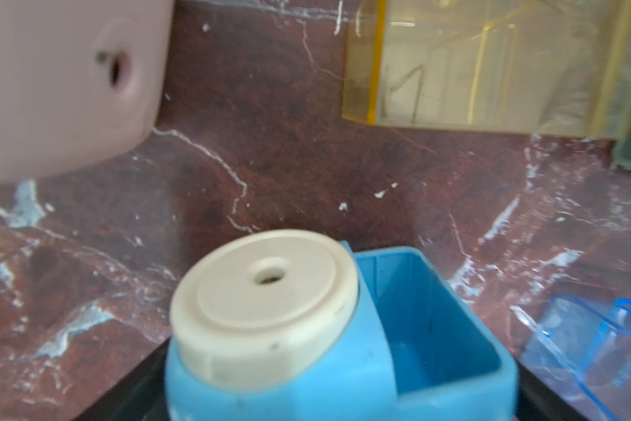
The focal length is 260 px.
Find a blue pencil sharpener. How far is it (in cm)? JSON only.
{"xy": [318, 331], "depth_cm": 5.7}
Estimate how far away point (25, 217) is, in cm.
8.7
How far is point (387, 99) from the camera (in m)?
0.053
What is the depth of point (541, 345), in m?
0.142
